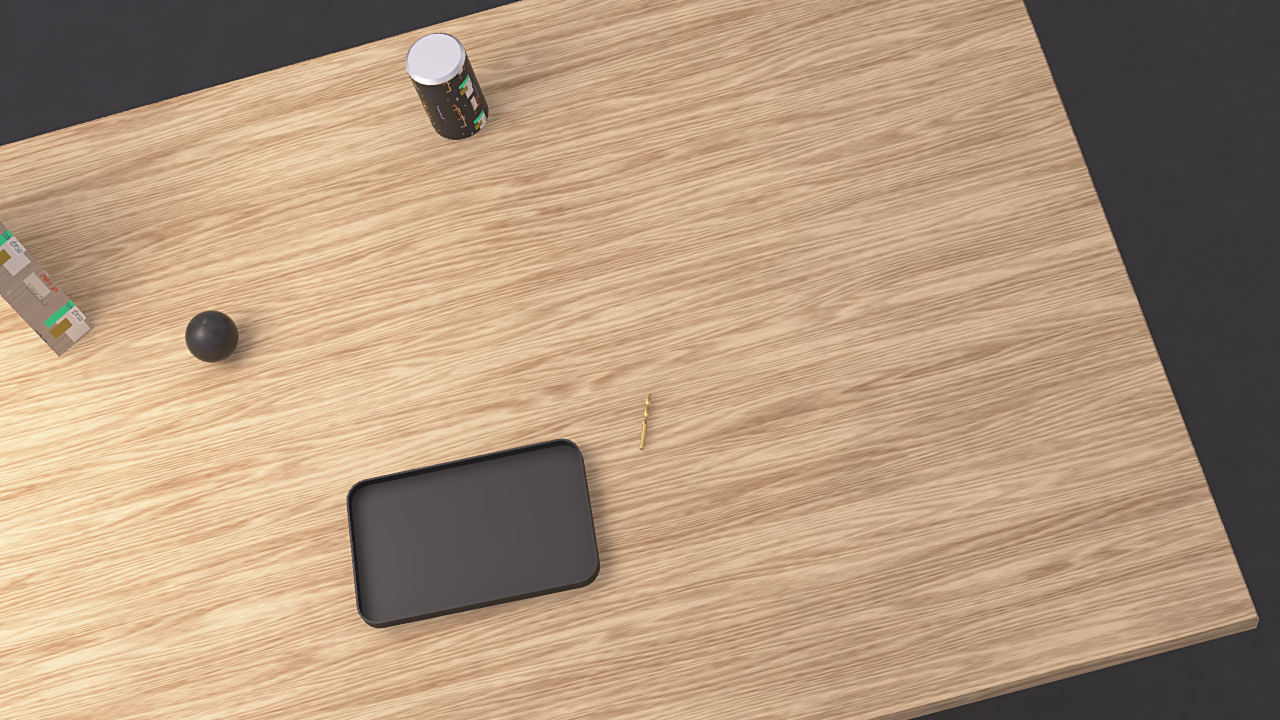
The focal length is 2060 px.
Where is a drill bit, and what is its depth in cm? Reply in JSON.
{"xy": [645, 424], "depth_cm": 210.8}
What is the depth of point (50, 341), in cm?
222.9
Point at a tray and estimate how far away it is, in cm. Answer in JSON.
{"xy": [471, 533], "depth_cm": 208.9}
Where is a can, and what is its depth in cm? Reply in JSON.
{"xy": [447, 86], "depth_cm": 220.0}
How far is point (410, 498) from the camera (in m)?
2.116
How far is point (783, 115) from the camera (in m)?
2.247
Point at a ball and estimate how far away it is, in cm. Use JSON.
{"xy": [211, 336], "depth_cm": 217.8}
